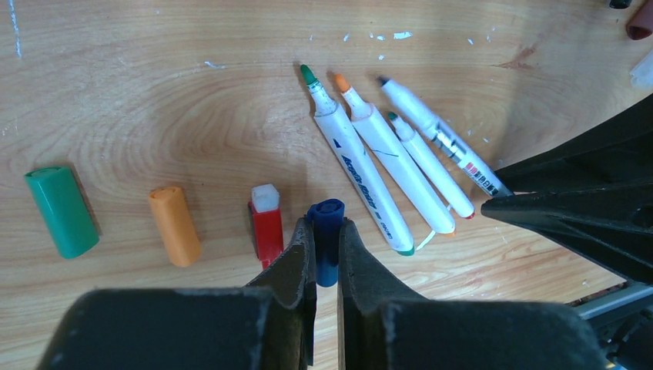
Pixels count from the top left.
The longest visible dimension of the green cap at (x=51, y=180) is 3.1 cm.
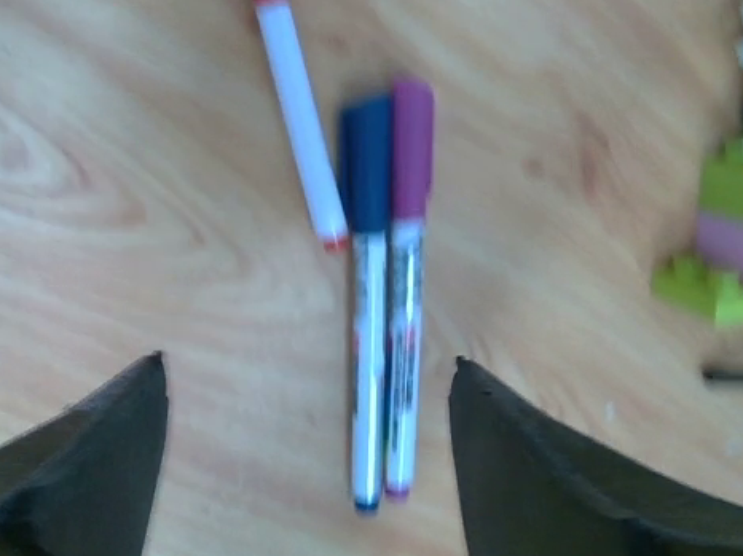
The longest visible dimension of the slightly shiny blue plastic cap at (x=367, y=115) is 3.9 cm.
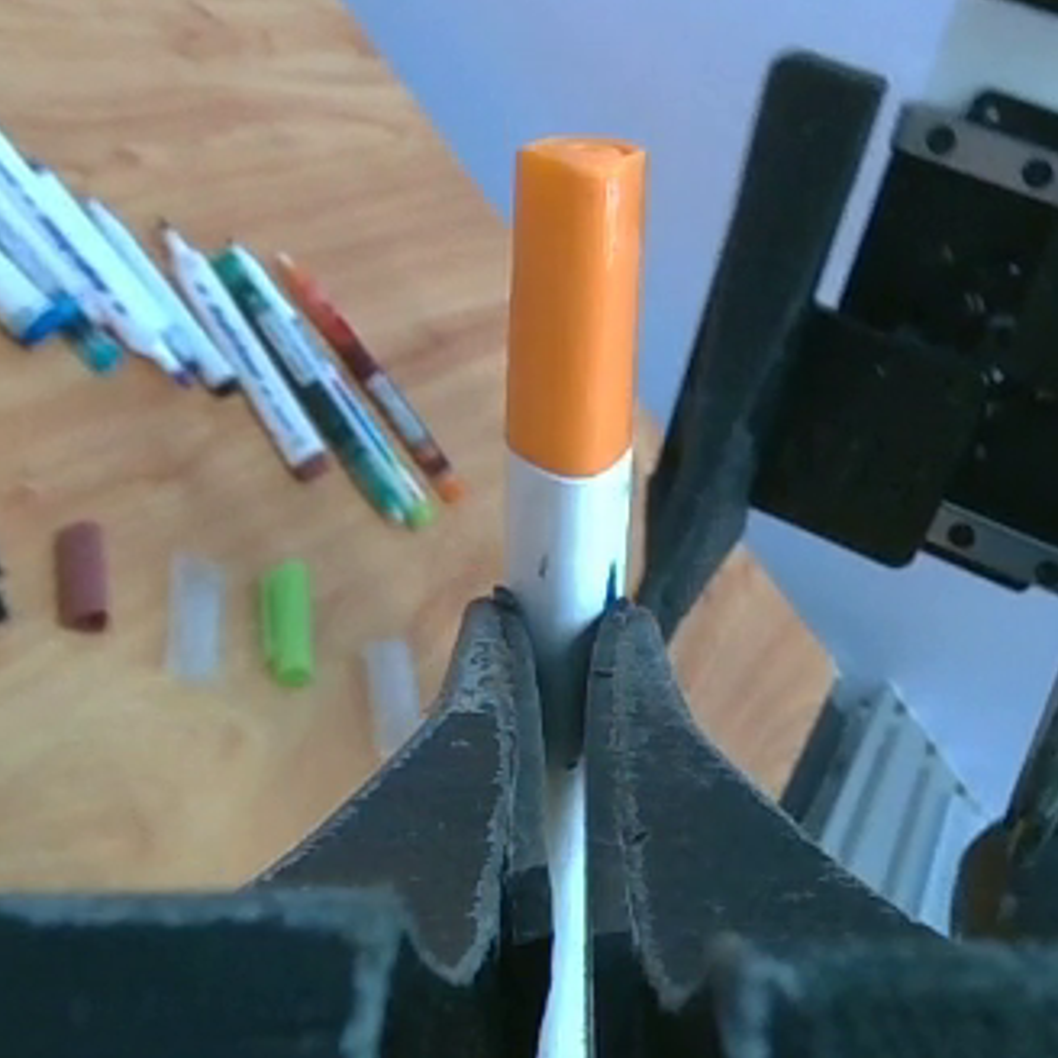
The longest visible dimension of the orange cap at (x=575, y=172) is 3.0 cm.
